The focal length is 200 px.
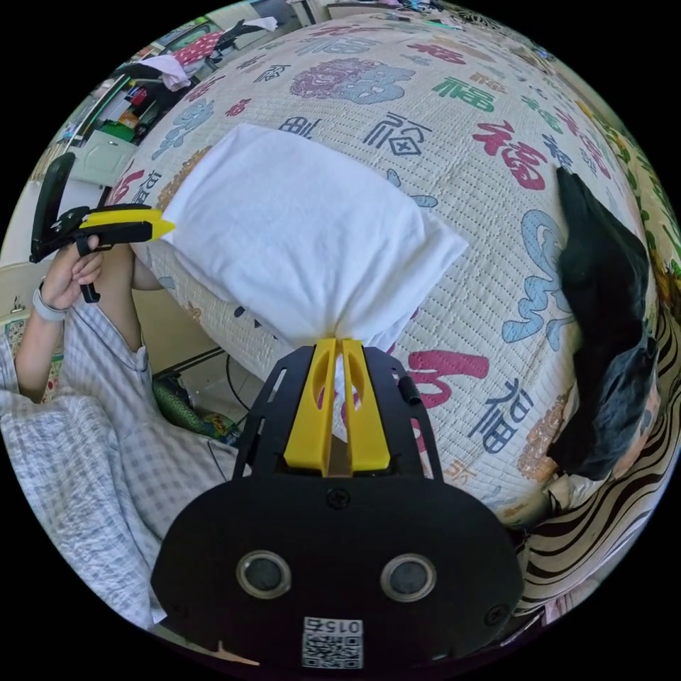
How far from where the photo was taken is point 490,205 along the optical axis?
13.6 centimetres

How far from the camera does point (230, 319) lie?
0.681 feet

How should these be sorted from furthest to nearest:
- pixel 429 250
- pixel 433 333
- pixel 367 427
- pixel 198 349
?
pixel 198 349 → pixel 433 333 → pixel 429 250 → pixel 367 427

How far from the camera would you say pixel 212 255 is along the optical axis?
0.163m

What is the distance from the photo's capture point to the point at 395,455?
0.194ft

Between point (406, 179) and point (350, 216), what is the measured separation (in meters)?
0.079

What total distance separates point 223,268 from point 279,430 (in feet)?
0.549

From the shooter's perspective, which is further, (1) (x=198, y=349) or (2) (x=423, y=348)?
(1) (x=198, y=349)

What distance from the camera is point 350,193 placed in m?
0.143

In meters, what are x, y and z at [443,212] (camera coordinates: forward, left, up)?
(0.150, -0.097, 0.126)

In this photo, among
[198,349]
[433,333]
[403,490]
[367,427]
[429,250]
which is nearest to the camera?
[403,490]

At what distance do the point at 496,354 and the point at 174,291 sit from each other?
1.364 ft

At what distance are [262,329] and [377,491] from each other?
0.189m

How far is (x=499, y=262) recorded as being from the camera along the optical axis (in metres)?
0.147

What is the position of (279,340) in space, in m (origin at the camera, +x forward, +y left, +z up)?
(0.195, 0.062, 0.005)

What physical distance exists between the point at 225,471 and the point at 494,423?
1.079 ft

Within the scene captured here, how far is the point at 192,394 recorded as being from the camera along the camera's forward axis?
84.7 cm

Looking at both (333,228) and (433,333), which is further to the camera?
(433,333)

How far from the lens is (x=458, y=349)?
0.170 m

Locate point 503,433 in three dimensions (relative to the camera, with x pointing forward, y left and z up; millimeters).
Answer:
(174, -191, -105)

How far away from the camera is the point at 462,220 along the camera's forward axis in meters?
0.148

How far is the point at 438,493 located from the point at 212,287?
0.246 m

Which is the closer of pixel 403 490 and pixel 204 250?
pixel 403 490
